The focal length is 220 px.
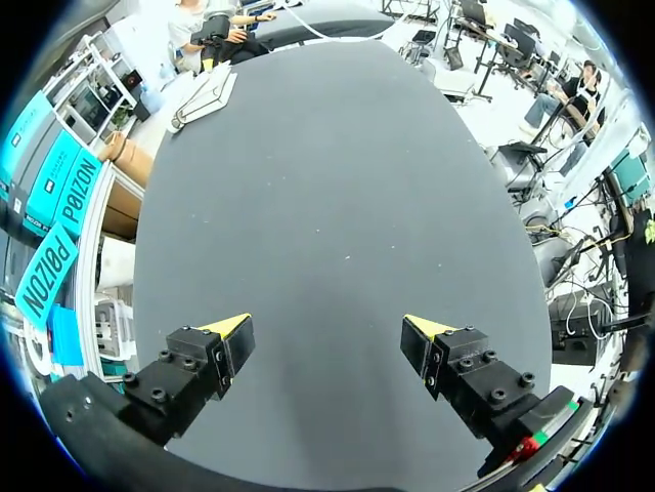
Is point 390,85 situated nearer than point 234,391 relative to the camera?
No

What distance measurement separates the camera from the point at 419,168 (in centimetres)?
29.0

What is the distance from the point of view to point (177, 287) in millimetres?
268

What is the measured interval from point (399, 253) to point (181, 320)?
318mm

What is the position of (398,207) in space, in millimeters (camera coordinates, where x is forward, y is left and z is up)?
(273, -94, 48)

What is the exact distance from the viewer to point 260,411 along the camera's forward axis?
8.04 inches

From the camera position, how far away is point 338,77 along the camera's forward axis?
38.9cm

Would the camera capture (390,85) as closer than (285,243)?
No

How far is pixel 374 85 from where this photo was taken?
368mm

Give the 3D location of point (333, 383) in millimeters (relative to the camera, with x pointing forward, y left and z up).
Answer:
(212, -7, -161)

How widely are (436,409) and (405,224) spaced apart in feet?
0.81

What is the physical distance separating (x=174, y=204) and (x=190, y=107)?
0.26 meters

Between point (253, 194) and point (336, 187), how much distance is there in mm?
122

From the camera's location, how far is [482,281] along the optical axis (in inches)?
9.08

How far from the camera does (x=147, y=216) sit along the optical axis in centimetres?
32.2

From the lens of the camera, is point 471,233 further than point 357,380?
Yes

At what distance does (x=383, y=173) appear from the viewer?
0.958 ft

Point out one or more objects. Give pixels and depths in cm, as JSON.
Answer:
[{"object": "bag", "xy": [204, 97], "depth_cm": 35.6}]
